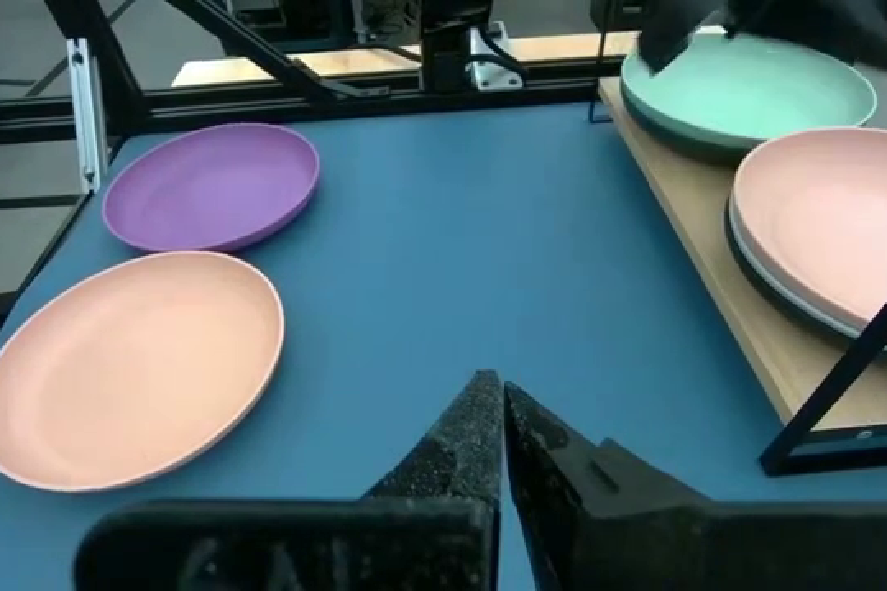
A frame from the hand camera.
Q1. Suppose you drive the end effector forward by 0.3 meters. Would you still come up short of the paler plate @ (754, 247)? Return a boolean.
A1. False

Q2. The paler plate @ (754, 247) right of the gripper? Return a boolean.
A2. True

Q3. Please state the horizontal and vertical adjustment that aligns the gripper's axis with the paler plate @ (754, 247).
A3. 0.165 meters right and 0.021 meters down

